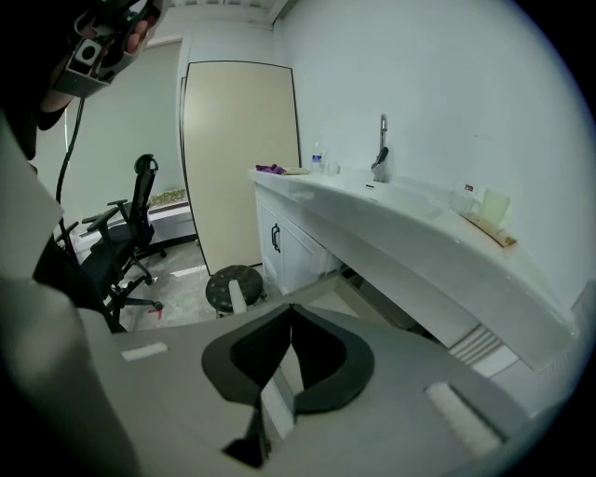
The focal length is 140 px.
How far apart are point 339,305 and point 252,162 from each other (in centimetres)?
108.7

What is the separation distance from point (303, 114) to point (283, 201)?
986mm

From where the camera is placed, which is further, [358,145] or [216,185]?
[216,185]

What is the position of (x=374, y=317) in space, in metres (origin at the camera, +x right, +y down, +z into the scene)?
(0.172, 0.177, 0.259)

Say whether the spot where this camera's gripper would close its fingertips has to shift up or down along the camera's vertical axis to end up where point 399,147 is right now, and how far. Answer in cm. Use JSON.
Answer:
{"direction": "up", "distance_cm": 42.3}

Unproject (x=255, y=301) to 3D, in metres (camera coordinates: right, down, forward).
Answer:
(-0.232, 0.373, 0.744)

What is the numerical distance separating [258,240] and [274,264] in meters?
0.458

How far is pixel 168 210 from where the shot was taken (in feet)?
4.745

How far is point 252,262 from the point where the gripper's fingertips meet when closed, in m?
1.208

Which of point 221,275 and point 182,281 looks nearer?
point 221,275

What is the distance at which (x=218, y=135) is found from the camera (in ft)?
2.681

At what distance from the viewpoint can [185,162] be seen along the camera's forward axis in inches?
30.75

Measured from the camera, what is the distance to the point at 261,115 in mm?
891

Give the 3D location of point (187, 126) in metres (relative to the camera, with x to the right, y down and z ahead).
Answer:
(-0.776, -0.787, 0.696)

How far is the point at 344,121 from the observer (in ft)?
2.121

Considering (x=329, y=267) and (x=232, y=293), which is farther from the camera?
(x=329, y=267)

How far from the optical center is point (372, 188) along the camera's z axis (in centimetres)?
52.2

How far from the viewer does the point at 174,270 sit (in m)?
1.116

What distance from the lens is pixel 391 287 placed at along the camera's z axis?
19.1cm

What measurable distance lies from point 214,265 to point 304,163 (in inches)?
45.35

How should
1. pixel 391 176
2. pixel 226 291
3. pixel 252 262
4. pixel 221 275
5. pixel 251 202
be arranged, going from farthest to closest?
pixel 252 262 → pixel 251 202 → pixel 221 275 → pixel 226 291 → pixel 391 176

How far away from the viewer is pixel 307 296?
0.327 meters

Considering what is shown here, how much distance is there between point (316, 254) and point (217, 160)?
1.002 metres

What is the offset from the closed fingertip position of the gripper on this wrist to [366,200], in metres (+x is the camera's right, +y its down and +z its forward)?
(0.092, -0.096, 0.051)

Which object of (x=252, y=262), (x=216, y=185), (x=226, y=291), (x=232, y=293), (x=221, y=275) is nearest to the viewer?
(x=232, y=293)

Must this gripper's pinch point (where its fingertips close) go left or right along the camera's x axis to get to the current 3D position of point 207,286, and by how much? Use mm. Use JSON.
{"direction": "left", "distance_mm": 525}

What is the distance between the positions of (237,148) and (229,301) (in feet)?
3.392
